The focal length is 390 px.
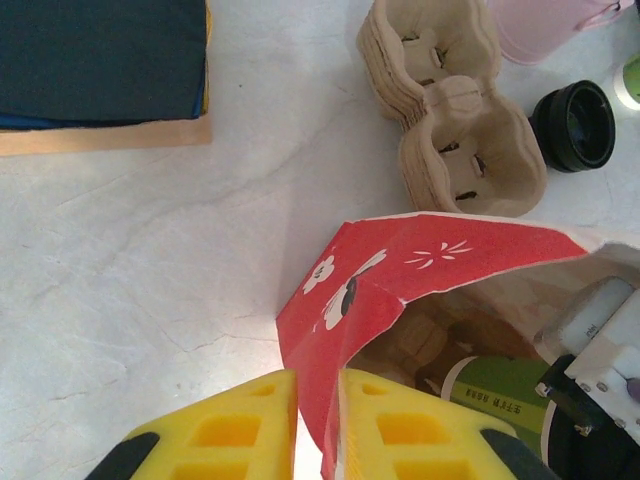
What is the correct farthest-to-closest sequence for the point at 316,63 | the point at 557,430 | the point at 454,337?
the point at 316,63
the point at 454,337
the point at 557,430

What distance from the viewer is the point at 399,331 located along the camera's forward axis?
0.334 metres

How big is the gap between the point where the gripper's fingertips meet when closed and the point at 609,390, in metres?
0.112

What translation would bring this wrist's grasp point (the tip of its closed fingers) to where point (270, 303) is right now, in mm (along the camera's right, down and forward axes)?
(-40, 20, 257)

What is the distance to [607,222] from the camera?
1.441 feet

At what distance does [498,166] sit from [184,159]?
27.9 centimetres

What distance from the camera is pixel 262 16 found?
38.2 cm

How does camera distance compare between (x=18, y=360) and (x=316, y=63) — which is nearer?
(x=18, y=360)

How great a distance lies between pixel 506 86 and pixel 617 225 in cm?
20.2

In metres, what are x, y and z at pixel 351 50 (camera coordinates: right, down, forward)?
(0.038, -0.194, 0.398)

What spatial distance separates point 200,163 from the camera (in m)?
0.352

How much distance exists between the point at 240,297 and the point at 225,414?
28.0cm

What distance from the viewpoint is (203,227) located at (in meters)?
0.345

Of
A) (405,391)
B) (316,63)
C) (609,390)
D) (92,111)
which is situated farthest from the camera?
(316,63)

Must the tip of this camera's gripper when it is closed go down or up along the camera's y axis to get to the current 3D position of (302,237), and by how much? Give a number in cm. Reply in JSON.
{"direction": "up", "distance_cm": 3.9}

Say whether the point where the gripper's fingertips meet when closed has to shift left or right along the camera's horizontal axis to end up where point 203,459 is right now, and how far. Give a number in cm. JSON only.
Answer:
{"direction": "left", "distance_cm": 1.7}

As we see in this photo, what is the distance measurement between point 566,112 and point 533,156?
9.9cm

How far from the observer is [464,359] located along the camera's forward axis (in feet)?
0.950

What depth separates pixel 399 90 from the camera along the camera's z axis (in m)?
0.319

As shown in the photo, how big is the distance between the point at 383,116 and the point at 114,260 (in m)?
0.285

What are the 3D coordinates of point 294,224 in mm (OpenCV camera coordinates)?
(-18, -15, 363)

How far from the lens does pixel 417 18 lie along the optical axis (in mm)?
344

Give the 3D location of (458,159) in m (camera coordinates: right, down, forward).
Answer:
(0.131, -0.074, 0.356)

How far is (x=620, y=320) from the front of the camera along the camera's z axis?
5.83 inches

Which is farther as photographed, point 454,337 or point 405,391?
point 454,337

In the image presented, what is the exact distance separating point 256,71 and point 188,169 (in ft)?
0.381

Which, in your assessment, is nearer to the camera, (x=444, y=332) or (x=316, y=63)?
(x=444, y=332)
